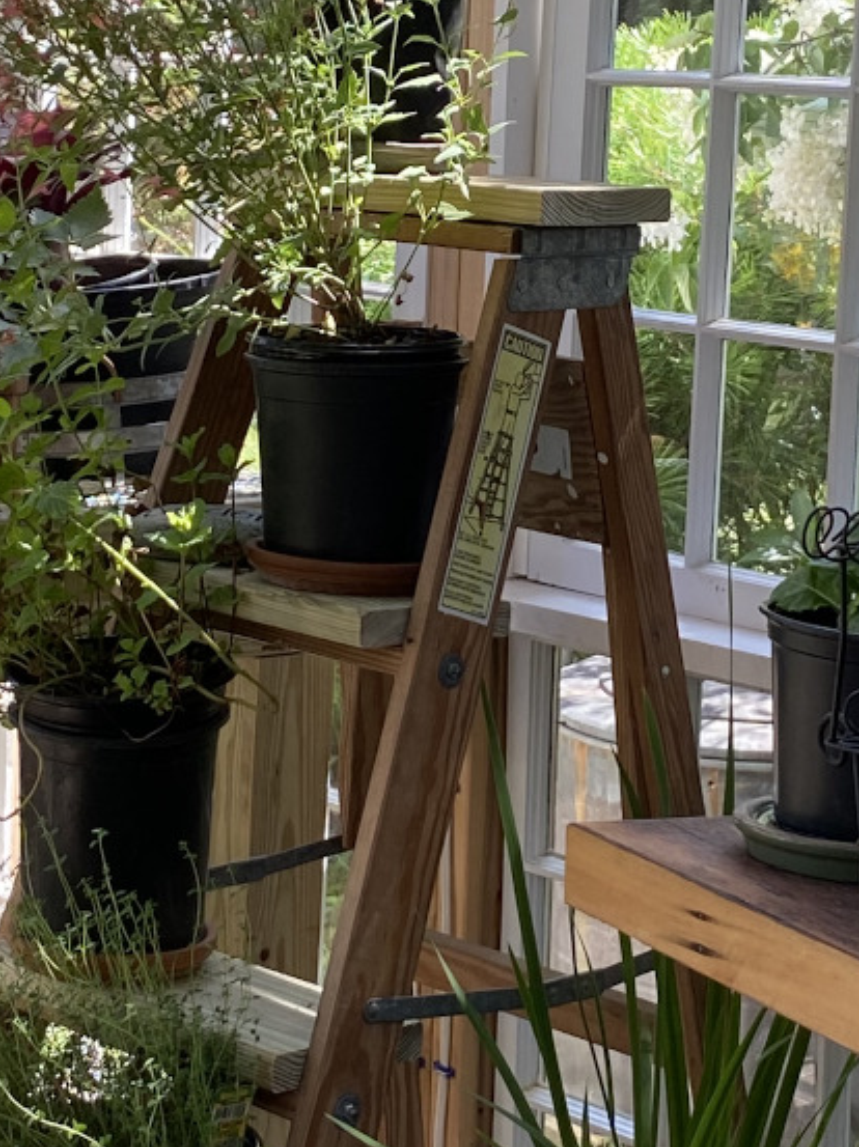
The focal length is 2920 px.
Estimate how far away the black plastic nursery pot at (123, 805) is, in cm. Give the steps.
Opposite edges: (130, 699), (130, 938)
Physical size ~ 18.7 cm
Apparent size = 938 - 699 = 239 px
Distance from the camera = focal length * physical size / apparent size = 2920 * 18.7 / 239 = 228.5 cm
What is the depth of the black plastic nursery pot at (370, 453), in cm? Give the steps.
Opposite edges: (410, 323), (410, 585)
Physical size ~ 20.5 cm
Apparent size = 585 - 323 = 262 px
Distance from the camera = focal length * physical size / apparent size = 2920 * 20.5 / 262 = 228.5 cm
